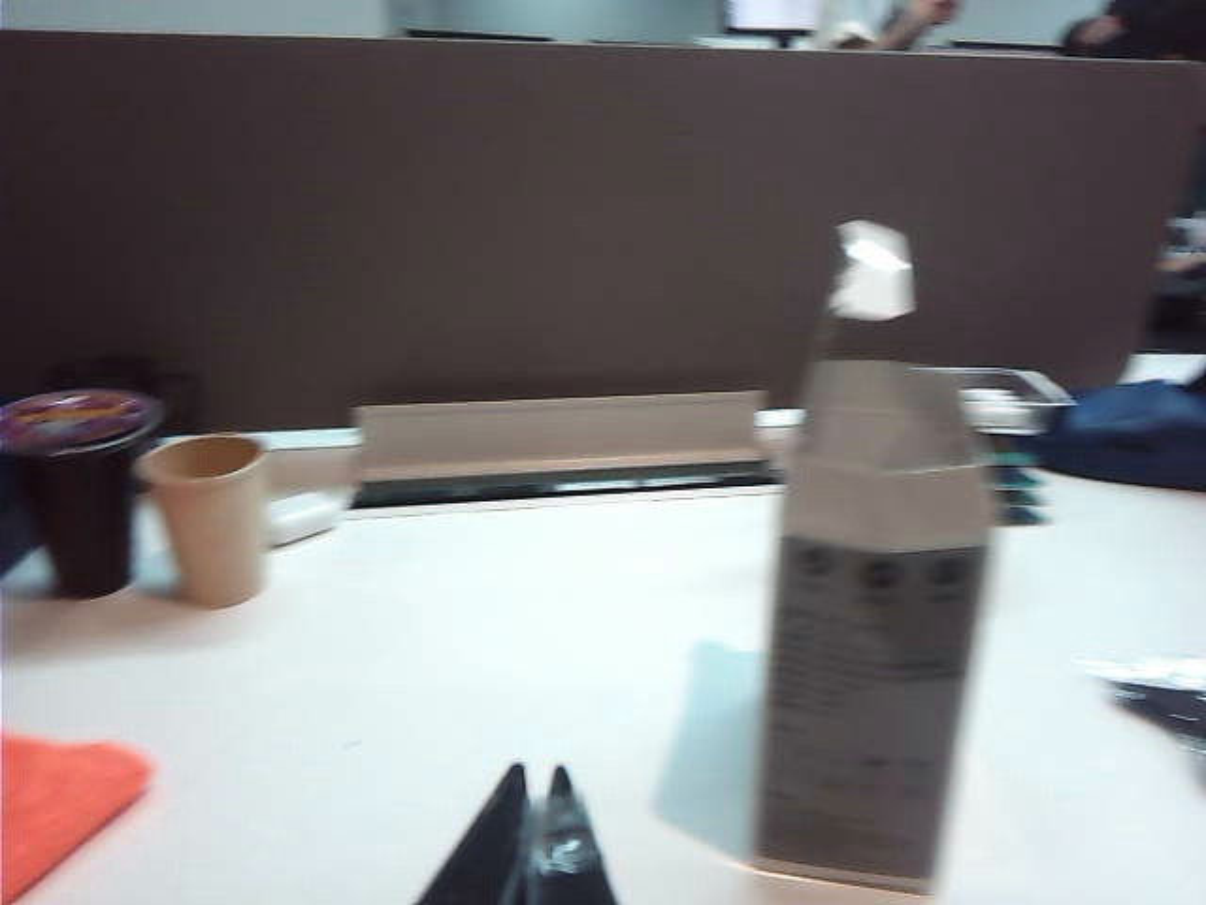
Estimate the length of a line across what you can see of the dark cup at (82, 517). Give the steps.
True span ≈ 13.6 cm
Edges: (82, 389), (82, 598)
Span in the image = 598 - 389 = 209 px
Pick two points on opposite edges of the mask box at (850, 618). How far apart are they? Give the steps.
True span ≈ 7.1 cm
Edges: (773, 606), (974, 638)
Span in the image = √((974 - 773)² + (638 - 606)²) = 204 px
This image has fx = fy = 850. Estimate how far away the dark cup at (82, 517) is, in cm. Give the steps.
Depth = focal length · true span / span in the image = 850 · 13.6 / 209 = 55.3 cm
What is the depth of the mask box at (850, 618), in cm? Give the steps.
Depth = focal length · true span / span in the image = 850 · 7.1 / 204 = 29.6 cm
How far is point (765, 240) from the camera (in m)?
0.785
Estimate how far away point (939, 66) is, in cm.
74.8
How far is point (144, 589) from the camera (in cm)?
57.1
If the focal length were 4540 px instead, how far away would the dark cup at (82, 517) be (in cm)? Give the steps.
Depth = focal length · true span / span in the image = 4540 · 13.6 / 209 = 295.4 cm
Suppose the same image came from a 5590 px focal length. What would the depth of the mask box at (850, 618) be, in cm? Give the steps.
Depth = focal length · true span / span in the image = 5590 · 7.1 / 204 = 194.6 cm
